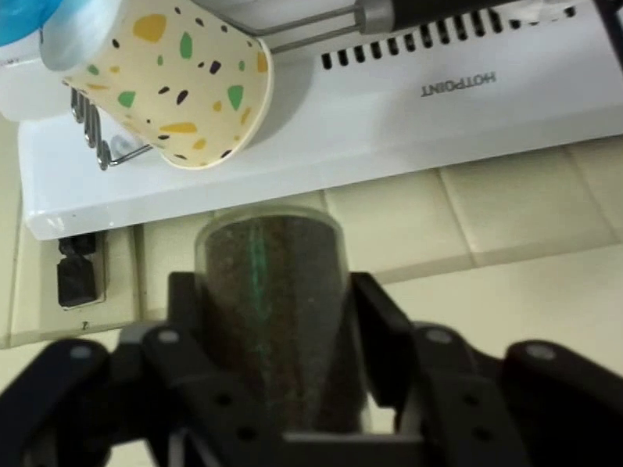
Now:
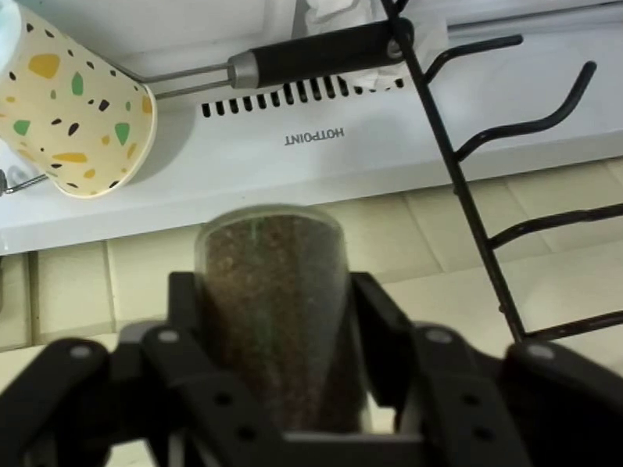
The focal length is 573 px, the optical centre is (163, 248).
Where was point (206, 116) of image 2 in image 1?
[327, 68]
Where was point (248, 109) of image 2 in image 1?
[377, 57]
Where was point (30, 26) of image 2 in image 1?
out of view
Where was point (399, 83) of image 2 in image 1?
[569, 12]
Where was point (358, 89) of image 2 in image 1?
[515, 23]
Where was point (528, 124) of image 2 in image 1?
out of view
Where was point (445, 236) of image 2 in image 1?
[622, 197]
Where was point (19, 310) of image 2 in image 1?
[126, 286]
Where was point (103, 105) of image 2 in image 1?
[214, 67]
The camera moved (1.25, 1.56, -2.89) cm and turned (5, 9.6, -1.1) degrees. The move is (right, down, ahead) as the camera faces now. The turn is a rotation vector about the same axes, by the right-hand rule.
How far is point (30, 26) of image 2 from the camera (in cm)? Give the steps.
Match in image 1: out of view, so can't triangulate
Estimated depth: about 29.7 cm
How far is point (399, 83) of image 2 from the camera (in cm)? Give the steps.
Match in image 1: (569, 12)
Lens distortion: small
Corrected for the turn = (569, 12) rotated by (-5, -9.6, 1.1) degrees = (433, 93)
Shift in x = 433 - 399 = 34 px
Pixels from centre = 433 - 163 = 270 px
Depth = (focal length * move right - pixels from centre * move ahead) / shift = (573 * 1.25 - 270 * (-2.89)) / 34 = (716.25 - (-780.3)) / 34 = 1496.55 / 34 = 44.0 cm
